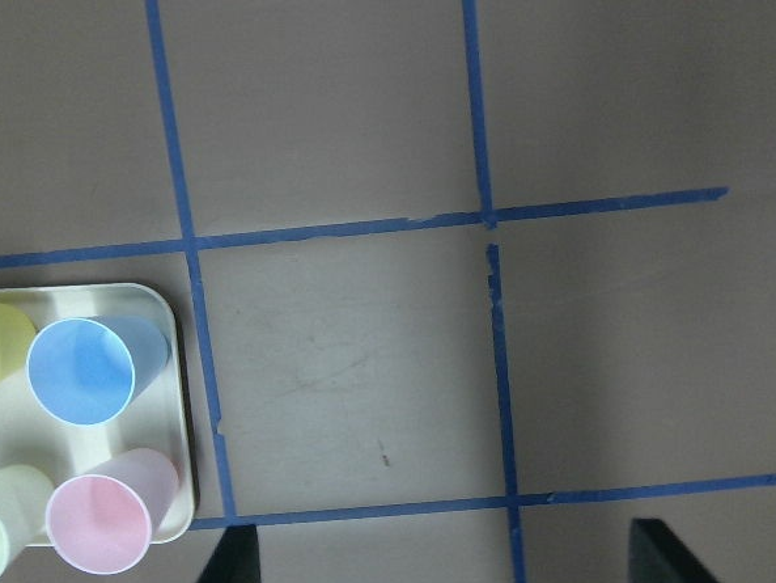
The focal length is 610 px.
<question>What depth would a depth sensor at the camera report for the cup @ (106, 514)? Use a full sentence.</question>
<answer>The distance between the camera and the cup @ (106, 514) comes out to 45.2 centimeters.</answer>
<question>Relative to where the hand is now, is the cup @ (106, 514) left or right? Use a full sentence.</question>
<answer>To grasp the cup @ (106, 514), the jaws have to slide left.</answer>
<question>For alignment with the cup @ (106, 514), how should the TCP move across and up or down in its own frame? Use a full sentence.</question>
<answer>The alignment correction needed for the cup @ (106, 514) in gripper coordinates is 22.7 centimeters to the left and 12.1 centimeters down.</answer>
